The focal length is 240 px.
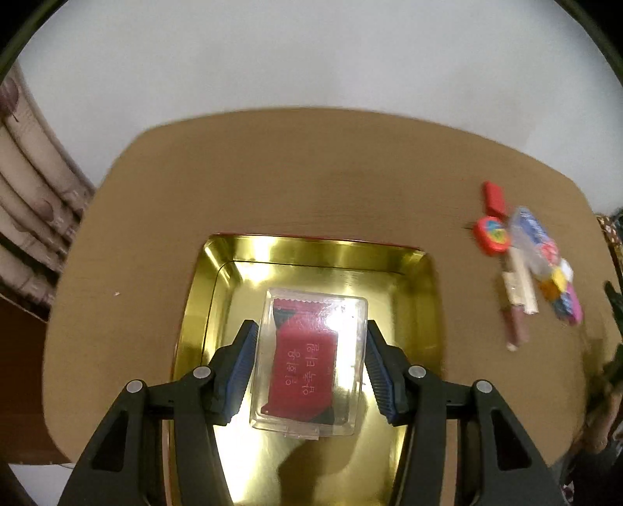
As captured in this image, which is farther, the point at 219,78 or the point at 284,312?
the point at 219,78

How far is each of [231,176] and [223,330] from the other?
0.180 meters

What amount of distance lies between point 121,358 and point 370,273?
258 mm

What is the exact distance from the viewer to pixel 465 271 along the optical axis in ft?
0.686

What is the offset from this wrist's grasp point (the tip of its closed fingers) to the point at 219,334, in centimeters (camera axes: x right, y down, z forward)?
(-7.0, 2.1, 3.9)

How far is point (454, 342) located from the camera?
18.0 centimetres

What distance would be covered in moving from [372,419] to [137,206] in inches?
13.67

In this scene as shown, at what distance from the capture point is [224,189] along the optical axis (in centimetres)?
25.1

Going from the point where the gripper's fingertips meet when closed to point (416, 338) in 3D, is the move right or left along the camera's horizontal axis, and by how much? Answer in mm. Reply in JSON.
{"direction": "right", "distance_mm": 84}

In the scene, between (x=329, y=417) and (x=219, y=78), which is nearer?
(x=329, y=417)

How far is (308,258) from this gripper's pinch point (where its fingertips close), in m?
0.073

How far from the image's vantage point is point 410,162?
0.273m

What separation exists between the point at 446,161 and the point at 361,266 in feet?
0.751

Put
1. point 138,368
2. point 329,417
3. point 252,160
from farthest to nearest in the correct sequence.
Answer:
1. point 252,160
2. point 138,368
3. point 329,417

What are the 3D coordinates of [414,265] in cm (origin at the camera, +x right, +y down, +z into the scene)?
(8.6, 0.3, 18.4)

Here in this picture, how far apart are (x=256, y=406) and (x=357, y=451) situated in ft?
0.390

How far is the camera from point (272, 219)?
0.232 metres

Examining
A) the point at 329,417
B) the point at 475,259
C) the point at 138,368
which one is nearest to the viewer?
the point at 329,417

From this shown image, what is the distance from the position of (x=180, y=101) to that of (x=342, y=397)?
474 millimetres

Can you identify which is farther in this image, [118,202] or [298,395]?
[118,202]

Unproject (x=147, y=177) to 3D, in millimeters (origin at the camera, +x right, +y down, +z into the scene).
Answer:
(-229, -120, 266)

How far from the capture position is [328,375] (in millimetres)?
92

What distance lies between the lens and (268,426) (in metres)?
0.085

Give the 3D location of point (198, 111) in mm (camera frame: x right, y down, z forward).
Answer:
(-199, -270, 333)

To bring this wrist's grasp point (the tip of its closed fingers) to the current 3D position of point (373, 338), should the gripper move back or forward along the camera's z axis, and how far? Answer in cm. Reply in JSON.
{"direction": "back", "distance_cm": 3.6}

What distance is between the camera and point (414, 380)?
2.71 inches

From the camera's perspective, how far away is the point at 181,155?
0.281 metres
